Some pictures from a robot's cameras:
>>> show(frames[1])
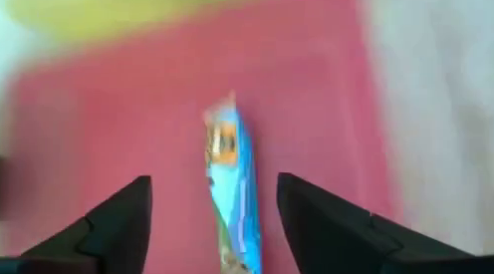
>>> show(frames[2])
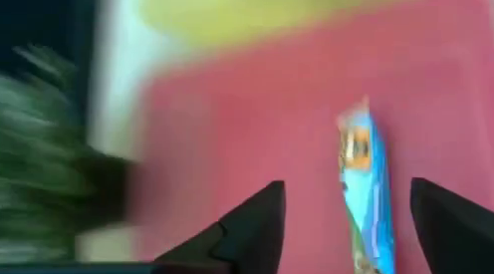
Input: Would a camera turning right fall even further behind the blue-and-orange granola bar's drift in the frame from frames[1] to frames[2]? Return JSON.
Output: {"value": "no"}
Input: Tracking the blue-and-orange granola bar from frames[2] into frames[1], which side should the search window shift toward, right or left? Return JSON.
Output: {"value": "left"}
